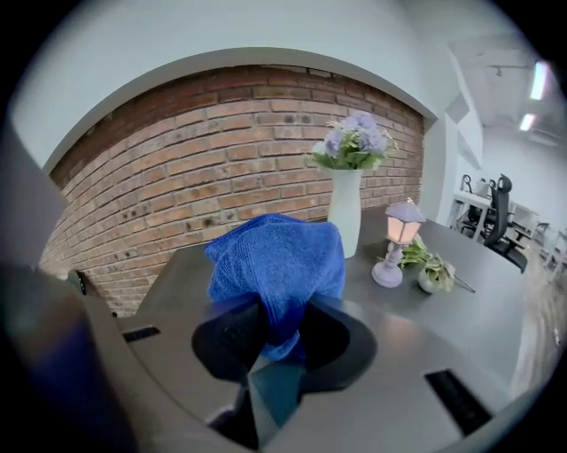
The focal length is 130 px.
**please estimate depth for the blue cloth seen at (278, 251)
Tell me briefly.**
About 0.095 meters from the camera.

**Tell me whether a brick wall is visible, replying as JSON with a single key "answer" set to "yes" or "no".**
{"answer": "yes"}

**Please report how much more distance separates the camera from point (303, 162) than from point (229, 279). Tell me briefly.**
Just about 0.432 meters.

**camera to point (219, 128) distance pls
Answer in a sentence.**
The camera is 0.399 meters from point (219, 128).

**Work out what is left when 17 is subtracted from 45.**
Subtracting 17 from 45 leaves 28.

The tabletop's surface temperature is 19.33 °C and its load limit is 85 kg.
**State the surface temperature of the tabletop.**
The tabletop's surface temperature is 19.33 °C.

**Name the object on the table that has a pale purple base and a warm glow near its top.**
It is a small lantern-style lamp.

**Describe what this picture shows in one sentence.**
A black gripper holds a blue cloth over a dark table with a white vase of flowers, a small lantern-style lamp and a little plant, in front of a brick wall with an office area off to the right.

**What's the camera-distance offset of point (264, 150) beyond point (346, 218)? Tell me briefly.**
Around 0.154 meters deeper.

